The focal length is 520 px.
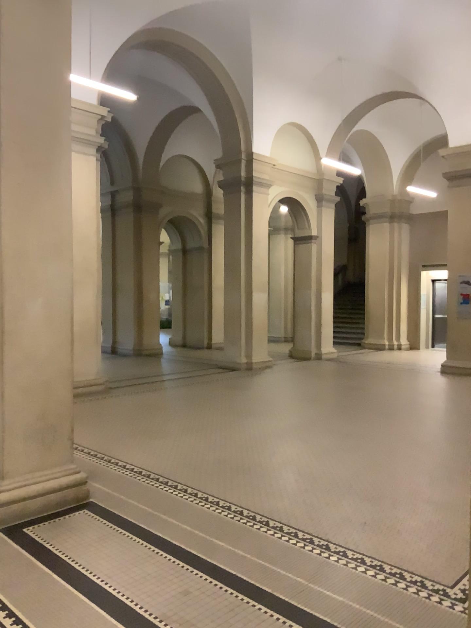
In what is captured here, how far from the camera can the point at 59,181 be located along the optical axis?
3.94 metres

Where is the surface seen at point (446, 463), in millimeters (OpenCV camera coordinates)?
(1942, 1434, 4805)

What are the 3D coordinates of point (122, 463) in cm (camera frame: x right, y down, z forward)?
(-101, 142, 475)

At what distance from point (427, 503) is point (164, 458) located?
7.54 feet

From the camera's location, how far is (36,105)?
382 centimetres

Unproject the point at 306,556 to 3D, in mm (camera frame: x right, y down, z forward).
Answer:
(433, 1498, 3145)

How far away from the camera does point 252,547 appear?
3.27 meters

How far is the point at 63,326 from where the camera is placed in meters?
3.98

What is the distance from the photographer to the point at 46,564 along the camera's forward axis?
3080mm

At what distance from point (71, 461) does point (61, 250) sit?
5.48 feet

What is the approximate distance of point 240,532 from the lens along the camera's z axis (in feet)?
11.4

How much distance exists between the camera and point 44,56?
3.86 m

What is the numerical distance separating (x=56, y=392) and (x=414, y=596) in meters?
2.73

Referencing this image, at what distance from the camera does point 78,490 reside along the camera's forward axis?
400 centimetres

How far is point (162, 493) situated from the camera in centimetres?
416

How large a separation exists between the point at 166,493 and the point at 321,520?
4.08 feet

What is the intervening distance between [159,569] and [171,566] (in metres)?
0.07
